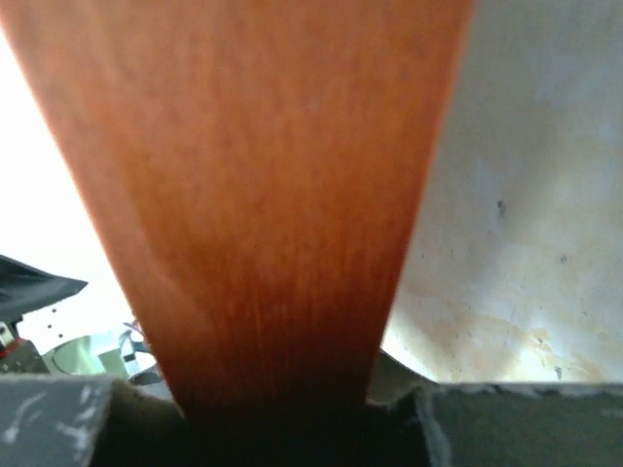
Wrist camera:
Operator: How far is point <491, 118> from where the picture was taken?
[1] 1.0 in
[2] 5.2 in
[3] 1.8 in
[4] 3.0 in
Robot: [2] 5.2 in
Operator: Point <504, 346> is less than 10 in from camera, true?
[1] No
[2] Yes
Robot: [2] Yes
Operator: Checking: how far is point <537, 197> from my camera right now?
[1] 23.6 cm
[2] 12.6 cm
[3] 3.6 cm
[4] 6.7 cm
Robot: [2] 12.6 cm
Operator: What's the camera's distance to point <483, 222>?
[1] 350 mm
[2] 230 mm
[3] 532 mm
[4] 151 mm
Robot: [4] 151 mm
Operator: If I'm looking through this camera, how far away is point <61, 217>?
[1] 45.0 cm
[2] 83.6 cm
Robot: [2] 83.6 cm
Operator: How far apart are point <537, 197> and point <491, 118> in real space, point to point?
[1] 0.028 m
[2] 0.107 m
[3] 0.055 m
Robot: [1] 0.028 m
